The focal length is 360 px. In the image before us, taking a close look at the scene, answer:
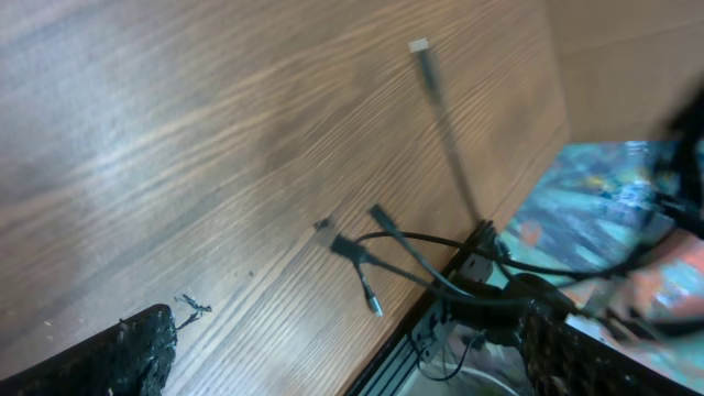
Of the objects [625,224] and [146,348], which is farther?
[625,224]

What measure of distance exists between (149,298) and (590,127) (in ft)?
2.935

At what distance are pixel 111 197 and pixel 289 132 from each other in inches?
6.70

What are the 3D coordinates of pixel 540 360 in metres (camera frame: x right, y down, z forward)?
(0.045, 0.039, 0.085)

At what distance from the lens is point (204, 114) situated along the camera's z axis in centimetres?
31.9

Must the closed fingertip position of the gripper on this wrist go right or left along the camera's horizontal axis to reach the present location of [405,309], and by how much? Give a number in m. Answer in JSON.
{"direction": "right", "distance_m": 0.075}

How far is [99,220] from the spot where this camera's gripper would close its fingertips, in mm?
266

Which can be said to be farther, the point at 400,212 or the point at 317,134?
the point at 400,212

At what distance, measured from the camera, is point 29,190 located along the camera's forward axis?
0.248m

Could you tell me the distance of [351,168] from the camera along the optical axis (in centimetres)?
42.8

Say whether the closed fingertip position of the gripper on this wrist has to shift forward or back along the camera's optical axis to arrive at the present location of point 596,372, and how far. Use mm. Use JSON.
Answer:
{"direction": "back", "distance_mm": 29}

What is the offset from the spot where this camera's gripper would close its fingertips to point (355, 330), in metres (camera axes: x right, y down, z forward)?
(0.004, 0.132, 0.354)

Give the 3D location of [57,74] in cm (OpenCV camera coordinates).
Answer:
(-21.2, -8.9, 25.4)

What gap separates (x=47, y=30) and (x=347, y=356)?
424mm

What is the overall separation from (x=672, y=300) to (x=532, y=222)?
37.1 centimetres

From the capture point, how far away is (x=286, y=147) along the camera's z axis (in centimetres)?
37.2

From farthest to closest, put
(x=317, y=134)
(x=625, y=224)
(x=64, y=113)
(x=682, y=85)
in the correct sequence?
(x=625, y=224), (x=682, y=85), (x=317, y=134), (x=64, y=113)

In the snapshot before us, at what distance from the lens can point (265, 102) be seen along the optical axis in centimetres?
35.5

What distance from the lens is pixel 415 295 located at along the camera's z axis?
516mm

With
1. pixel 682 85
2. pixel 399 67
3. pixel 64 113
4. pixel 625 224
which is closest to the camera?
pixel 64 113

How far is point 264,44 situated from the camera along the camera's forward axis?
13.79 inches

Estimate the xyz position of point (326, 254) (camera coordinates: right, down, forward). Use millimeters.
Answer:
(-31, 65, 412)

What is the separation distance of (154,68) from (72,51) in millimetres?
54

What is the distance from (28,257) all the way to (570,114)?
3.091 feet

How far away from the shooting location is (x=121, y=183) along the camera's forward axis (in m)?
0.283

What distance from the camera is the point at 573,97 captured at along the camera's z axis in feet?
2.558

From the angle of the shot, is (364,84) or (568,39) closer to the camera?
(364,84)
